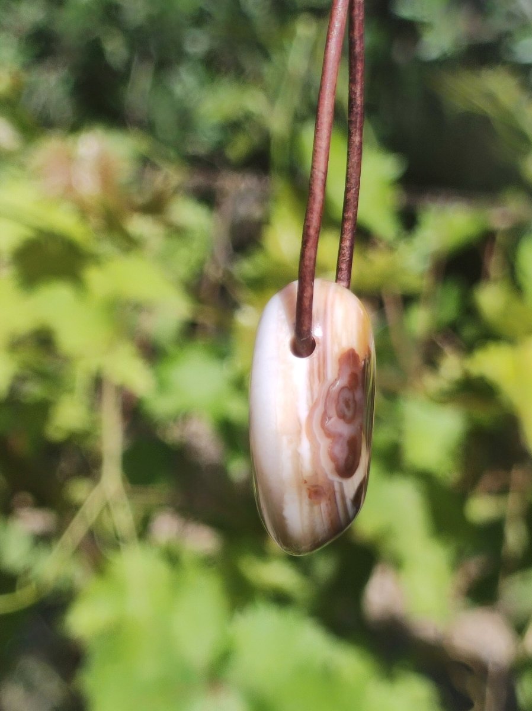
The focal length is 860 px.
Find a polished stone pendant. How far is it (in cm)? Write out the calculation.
Location: (311, 418)
Opposite edges: (303, 552), (320, 279)
Apparent size = sqrt((320 - 303)^2 + (552 - 279)^2) = 274 px
Physical size: about 3.9 cm
Distance from the camera = focal length * physical size / apparent size = 860 * 3.9 / 274 = 12.2 cm
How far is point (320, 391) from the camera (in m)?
0.120
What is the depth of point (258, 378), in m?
0.122
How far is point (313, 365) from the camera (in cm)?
12.0
